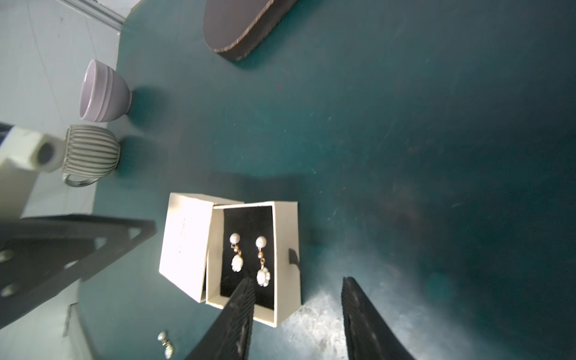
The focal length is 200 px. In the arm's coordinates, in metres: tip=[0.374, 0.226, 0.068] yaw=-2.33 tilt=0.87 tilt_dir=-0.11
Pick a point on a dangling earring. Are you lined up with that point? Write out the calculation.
Dangling earring: pixel (262, 275)
Where the gripper would land, going straight down: (340, 268)
Error right in the image ≈ -0.049 m
Error up in the image ≈ -0.006 m
Image right, in the arm's axes = (cos(yaw), sin(yaw)) = (cos(-2.33), sin(-2.33)) = (-0.688, -0.725)
Image up, in the arm's axes = (-sin(yaw), cos(yaw)) = (0.725, -0.688)
Move = error right * image right + error up * image up = -0.049 * (-0.688, -0.725) + (-0.006) * (0.725, -0.688) = (0.029, 0.040) m
Target = tip + move = (0.374, 0.226) + (0.029, 0.040) = (0.403, 0.266) m
Length of the move = sqrt(0.029^2 + 0.040^2) = 0.049 m
Lined up (within 0.02 m)? 0.049 >= 0.02, so no
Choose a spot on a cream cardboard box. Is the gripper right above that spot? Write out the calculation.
Cream cardboard box: pixel (195, 245)
Where the gripper would land, going straight down: (340, 268)
Error right in the image ≈ -0.124 m
Error up in the image ≈ 0.008 m
Image right, in the arm's axes = (cos(yaw), sin(yaw)) = (cos(-2.33), sin(-2.33)) = (-0.688, -0.725)
Image up, in the arm's axes = (-sin(yaw), cos(yaw)) = (0.725, -0.688)
Move = error right * image right + error up * image up = -0.124 * (-0.688, -0.725) + 0.008 * (0.725, -0.688) = (0.091, 0.084) m
Target = tip + move = (0.374, 0.226) + (0.091, 0.084) = (0.465, 0.310) m
Length of the move = sqrt(0.091^2 + 0.084^2) = 0.124 m
Lined up (within 0.02 m)? 0.124 >= 0.02, so no
